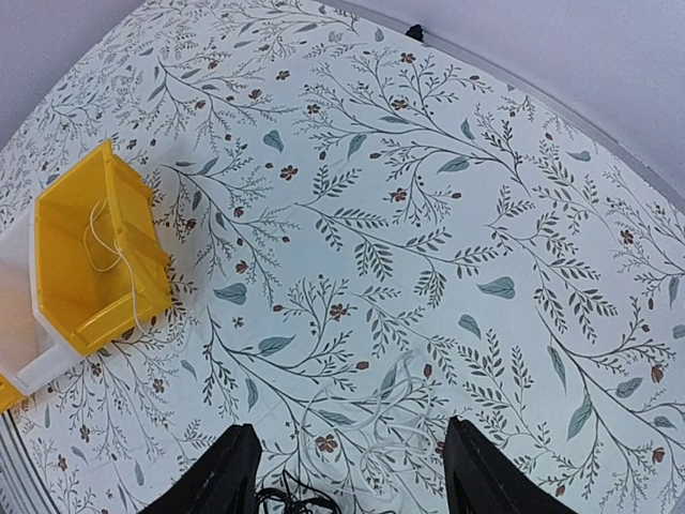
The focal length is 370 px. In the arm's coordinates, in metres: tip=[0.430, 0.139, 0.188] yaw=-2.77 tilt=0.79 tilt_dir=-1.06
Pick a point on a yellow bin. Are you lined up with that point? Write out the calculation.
Yellow bin: at (84, 302)
Where the gripper would land if lowered straight down: (381, 402)
Error right in the image ≈ -0.294 m
Error up in the image ≈ 0.081 m
Image right, in the arm's axes = (cos(yaw), sin(yaw)) = (cos(-2.77), sin(-2.77)) = (-0.932, -0.363)
Image up, in the arm's axes = (-sin(yaw), cos(yaw)) = (0.363, -0.932)
Move = error right × image right + error up × image up = -0.294 × (-0.932, -0.363) + 0.081 × (0.363, -0.932) = (0.303, 0.031) m
Target = tip + move = (0.430, 0.139) + (0.303, 0.031) = (0.733, 0.170) m
Distance to move = √(0.303² + 0.031²) = 0.305 m
Lined up (within 0.02 m)? 0.305 ≥ 0.02, so no
